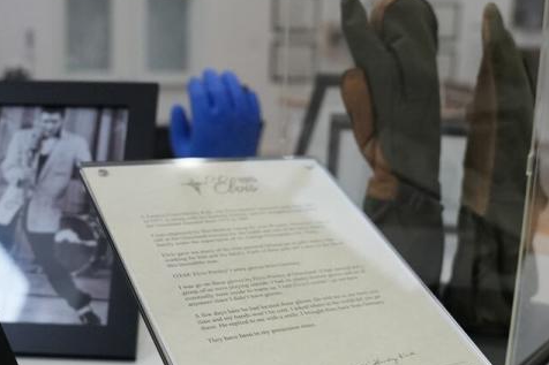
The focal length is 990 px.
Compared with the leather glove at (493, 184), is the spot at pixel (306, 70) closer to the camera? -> Nope
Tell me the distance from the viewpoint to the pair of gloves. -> Its depth is about 87.9 centimetres.
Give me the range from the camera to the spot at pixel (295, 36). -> It's roughly 102.9 centimetres from the lens.
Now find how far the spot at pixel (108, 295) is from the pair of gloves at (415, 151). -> Somewhere around 29.7 centimetres.
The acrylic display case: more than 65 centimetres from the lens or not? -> Yep
